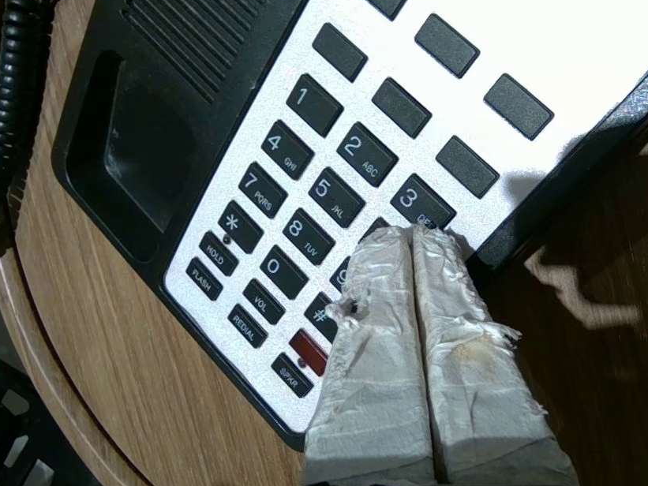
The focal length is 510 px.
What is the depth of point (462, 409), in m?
0.076
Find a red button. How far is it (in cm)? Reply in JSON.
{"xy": [309, 349], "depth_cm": 15.9}
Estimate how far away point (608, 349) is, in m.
0.157
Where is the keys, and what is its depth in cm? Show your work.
Pixel: (316, 194)
Opposite edges: (317, 179), (355, 217)
Span in the image = √((355 - 317)² + (217 - 179)²) = 54 px
Actual span ≈ 1.5 cm
Depth = focal length × actual span / span in the image = 510 × 1.5 / 54 = 14.2 cm
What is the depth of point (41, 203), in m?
0.248
